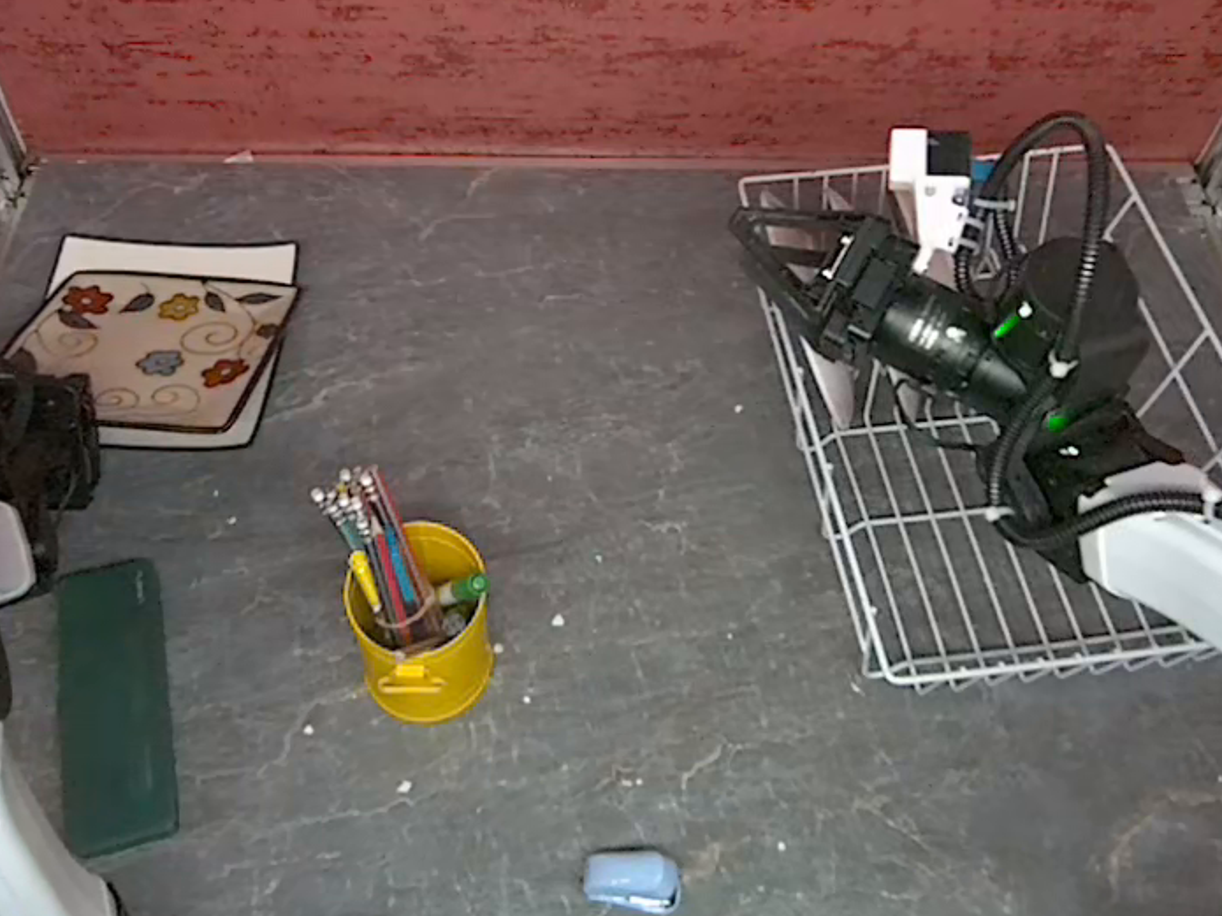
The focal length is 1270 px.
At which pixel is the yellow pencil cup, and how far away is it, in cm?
(436, 681), 82.7 cm
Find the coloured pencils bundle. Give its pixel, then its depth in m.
(405, 602), 0.842 m
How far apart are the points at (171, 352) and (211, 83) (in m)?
0.303
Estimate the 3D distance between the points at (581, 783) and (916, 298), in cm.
40.7
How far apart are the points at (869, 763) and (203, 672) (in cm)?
47.5
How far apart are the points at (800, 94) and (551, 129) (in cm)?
24.5
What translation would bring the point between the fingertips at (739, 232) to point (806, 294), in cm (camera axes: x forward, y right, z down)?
-7.7, 2.6, 3.7
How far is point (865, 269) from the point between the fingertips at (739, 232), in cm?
9.9
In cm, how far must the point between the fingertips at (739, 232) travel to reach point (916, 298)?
11.6
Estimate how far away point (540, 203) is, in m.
1.226
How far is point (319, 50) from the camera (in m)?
1.180
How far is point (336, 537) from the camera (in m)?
0.813
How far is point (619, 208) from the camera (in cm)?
122.6
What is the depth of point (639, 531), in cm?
99.4
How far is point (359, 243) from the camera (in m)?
1.183
